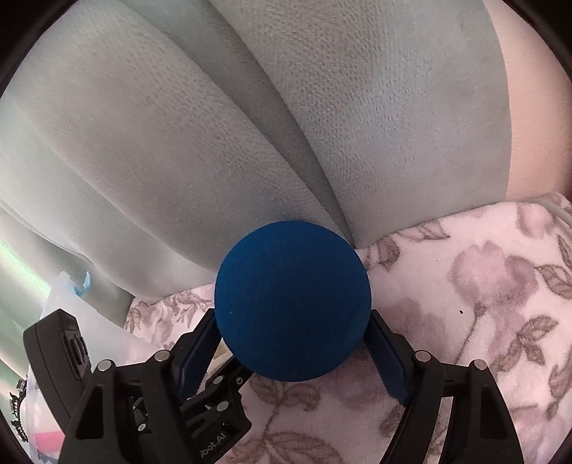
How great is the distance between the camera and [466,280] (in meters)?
0.125

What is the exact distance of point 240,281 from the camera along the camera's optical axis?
9.4 centimetres

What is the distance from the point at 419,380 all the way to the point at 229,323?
83mm

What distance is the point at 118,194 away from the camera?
82 millimetres

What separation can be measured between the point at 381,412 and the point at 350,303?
0.304 feet

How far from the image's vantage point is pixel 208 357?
0.293 ft

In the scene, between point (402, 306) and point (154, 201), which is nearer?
point (154, 201)

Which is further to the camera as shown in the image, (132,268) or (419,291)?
(132,268)

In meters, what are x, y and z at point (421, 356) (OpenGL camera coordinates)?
(0.054, -0.045, -0.070)

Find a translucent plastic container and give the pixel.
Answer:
(71,307)

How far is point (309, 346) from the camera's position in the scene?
0.092 m

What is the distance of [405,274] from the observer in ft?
0.514

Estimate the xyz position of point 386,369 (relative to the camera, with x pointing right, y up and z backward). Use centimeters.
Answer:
(4.3, -5.5, -7.9)

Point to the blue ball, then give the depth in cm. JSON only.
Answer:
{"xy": [292, 300], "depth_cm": 9.3}

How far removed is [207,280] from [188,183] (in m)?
0.158

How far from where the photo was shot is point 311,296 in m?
0.093

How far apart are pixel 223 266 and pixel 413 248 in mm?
142

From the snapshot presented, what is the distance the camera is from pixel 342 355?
0.093 metres

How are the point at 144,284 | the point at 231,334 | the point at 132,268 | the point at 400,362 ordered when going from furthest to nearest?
the point at 144,284 → the point at 132,268 → the point at 231,334 → the point at 400,362
